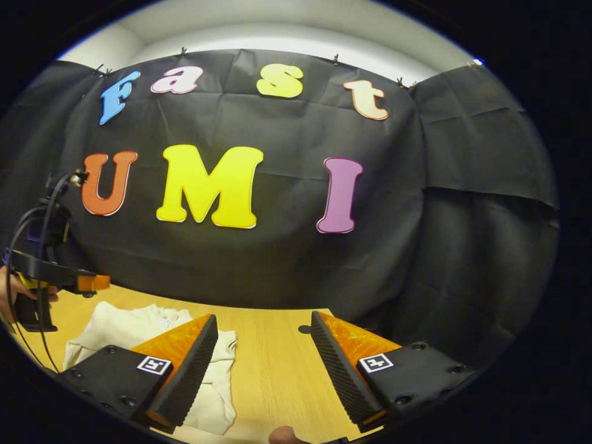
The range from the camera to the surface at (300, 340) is 52.8 cm.
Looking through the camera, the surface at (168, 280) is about 62.8 cm away.
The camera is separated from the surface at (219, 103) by 62.0 cm.
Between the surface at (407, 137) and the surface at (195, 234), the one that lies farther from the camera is the surface at (407, 137).
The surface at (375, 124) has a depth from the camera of 76.1 cm.
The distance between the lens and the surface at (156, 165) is 56.7 cm.
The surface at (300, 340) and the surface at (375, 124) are 102.4 cm apart.
